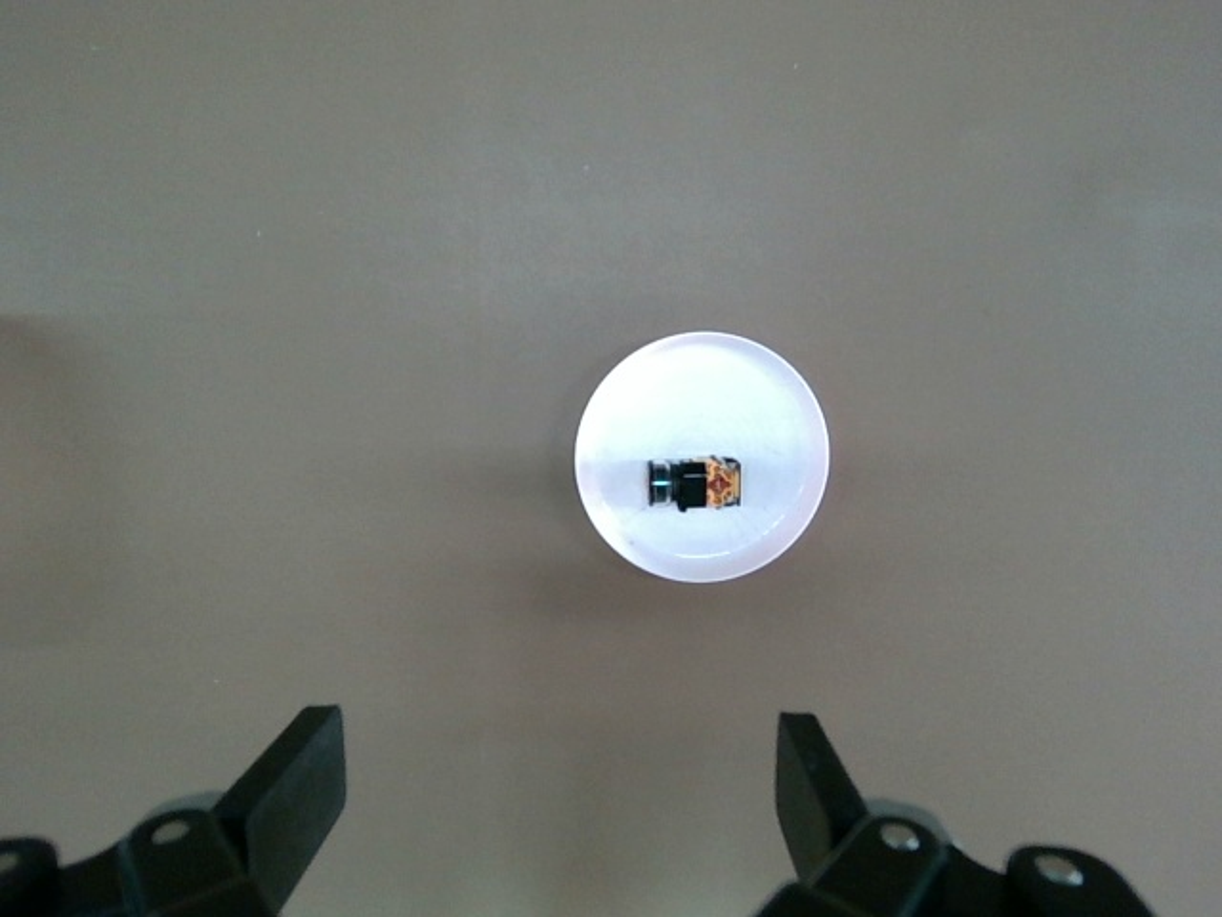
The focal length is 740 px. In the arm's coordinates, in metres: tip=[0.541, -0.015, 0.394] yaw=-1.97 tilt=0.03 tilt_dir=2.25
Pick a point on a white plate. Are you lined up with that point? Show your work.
White plate: pixel (774, 411)
Spot straight below the gripper: (602, 469)
Gap right in the image ≈ 0.126 m
Gap up in the image ≈ 0.041 m
Image right, in the arm's axes = (cos(yaw), sin(yaw)) = (cos(-1.97), sin(-1.97)) = (-0.389, -0.921)
Image up, in the arm's axes = (-sin(yaw), cos(yaw)) = (0.921, -0.389)
Move = gap right × image right + gap up × image up = 0.126 × (-0.389, -0.921) + 0.041 × (0.921, -0.389) = (-0.011, -0.132) m
New position = tip + move = (0.541, -0.015) + (-0.011, -0.132) = (0.530, -0.147) m
Distance to move = √((-0.011)² + (-0.132)²) = 0.132 m
Lined up (within 0.02 m)? 0.132 ≥ 0.02, so no
